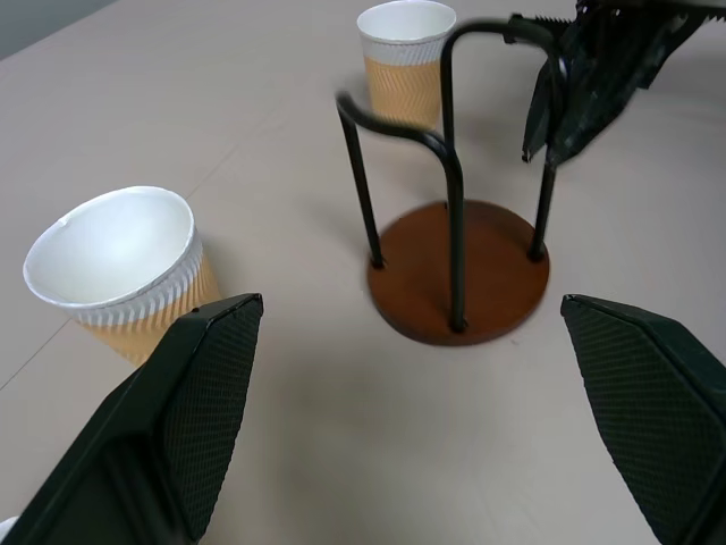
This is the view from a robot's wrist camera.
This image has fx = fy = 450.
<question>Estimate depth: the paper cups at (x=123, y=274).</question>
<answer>22.7 centimetres.</answer>
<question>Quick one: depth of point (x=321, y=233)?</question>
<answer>30.5 centimetres.</answer>
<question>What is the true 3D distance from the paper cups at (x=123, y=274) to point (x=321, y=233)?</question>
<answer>12.6 centimetres.</answer>
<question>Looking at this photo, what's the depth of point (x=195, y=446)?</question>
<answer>6.8 centimetres.</answer>
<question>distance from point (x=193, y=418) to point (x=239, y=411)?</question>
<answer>2.3 centimetres.</answer>
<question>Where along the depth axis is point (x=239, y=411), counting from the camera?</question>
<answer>8.9 centimetres.</answer>
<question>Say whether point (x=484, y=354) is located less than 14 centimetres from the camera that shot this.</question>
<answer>No.</answer>
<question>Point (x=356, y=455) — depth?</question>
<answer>21.0 centimetres.</answer>
